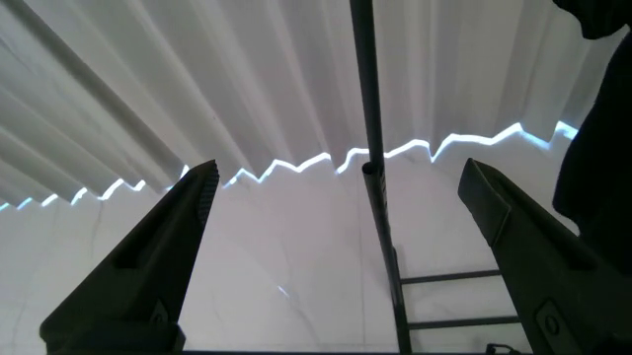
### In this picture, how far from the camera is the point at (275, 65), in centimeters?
Roughly 104.2 centimeters.

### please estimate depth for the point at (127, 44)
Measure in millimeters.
Roughly 975 millimeters.

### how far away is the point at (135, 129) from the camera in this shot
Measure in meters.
Roughly 1.315 meters.

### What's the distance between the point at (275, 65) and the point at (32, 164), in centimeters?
Roughly 130.3 centimeters.

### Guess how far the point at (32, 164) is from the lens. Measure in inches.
Roughly 58.1 inches.

